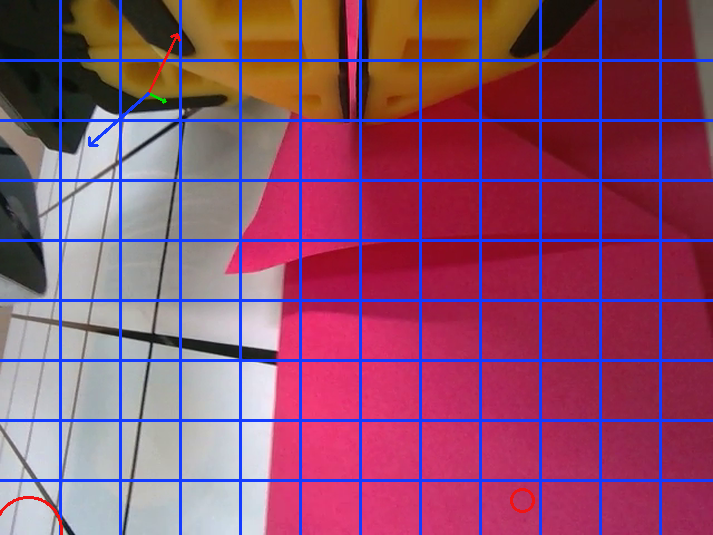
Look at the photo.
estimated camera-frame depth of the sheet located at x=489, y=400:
8 cm
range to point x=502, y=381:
7 cm
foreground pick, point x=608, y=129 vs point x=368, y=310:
point x=608, y=129
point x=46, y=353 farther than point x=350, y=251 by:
21 cm
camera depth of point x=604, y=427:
6 cm
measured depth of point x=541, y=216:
7 cm
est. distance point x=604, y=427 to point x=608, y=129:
5 cm
